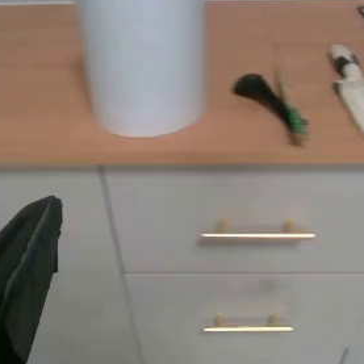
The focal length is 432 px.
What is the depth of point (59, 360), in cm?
79.7
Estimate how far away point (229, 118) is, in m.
0.50
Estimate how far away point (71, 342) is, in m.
0.75
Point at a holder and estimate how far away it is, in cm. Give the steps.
Pixel: (141, 56)
Opposite edges: (85, 62), (204, 62)
Apparent size = 204 − 85 = 119 px
Actual size ≈ 12.4 cm
Distance from the camera = focal length × actual size / apparent size = 432 × 12.4 / 119 = 45.0 cm
